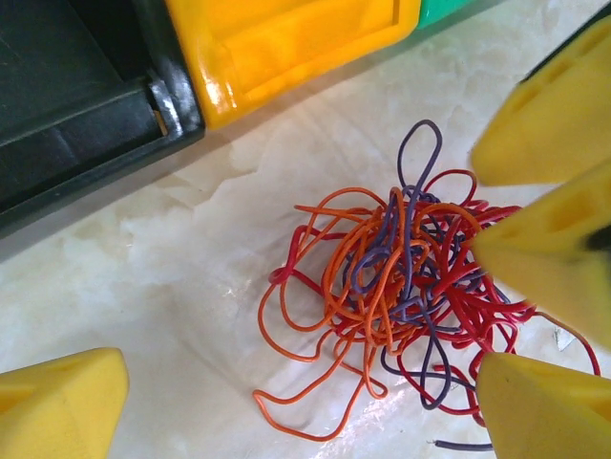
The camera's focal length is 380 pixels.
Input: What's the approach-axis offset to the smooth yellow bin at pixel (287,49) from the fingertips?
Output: 9.6 centimetres
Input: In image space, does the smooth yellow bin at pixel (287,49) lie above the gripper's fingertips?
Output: yes
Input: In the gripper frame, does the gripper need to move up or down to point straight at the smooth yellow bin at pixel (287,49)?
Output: up
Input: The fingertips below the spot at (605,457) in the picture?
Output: no
